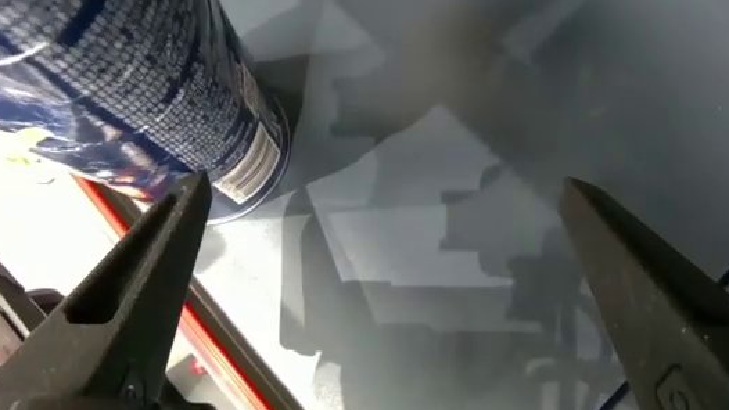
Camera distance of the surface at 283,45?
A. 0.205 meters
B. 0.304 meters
A
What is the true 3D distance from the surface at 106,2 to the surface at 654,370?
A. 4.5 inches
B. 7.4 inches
A
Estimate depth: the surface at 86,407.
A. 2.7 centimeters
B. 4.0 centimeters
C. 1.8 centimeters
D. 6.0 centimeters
D
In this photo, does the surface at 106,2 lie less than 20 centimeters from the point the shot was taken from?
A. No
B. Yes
B
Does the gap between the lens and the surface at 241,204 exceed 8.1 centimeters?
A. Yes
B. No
A
